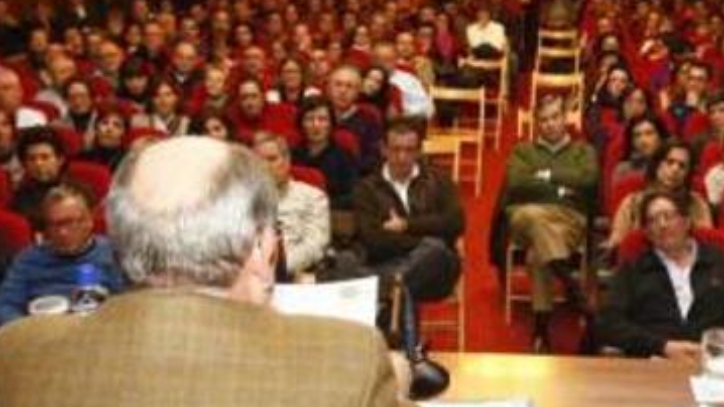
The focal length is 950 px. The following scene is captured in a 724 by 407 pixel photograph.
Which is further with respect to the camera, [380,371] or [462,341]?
[462,341]

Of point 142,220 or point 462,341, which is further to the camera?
point 462,341

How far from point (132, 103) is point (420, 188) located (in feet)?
9.73

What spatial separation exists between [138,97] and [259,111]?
4.12ft

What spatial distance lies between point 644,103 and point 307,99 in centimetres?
214

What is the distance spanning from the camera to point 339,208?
526 centimetres

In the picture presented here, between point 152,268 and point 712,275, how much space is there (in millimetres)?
2635

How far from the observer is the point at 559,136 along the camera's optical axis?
5.32 metres

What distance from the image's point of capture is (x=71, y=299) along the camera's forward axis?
10.00ft

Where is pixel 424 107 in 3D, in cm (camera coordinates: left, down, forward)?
(-54, -81, 800)

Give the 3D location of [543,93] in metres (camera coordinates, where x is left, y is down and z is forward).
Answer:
(-1.92, -1.16, 9.82)

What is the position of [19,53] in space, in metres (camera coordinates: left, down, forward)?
(3.29, -1.49, 10.09)

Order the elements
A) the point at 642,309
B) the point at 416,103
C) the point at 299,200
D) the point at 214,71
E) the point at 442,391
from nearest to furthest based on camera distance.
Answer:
the point at 442,391, the point at 642,309, the point at 299,200, the point at 214,71, the point at 416,103

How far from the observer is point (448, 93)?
8.18m

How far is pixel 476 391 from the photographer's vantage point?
6.78ft

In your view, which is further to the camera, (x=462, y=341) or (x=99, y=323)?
(x=462, y=341)

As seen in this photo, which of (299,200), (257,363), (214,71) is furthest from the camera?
(214,71)

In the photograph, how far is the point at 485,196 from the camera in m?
7.57

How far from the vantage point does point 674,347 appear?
2.70m

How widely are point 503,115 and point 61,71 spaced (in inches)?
165

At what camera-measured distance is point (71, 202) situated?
368cm

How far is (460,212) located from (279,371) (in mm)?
3639

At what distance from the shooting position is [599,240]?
16.6 feet
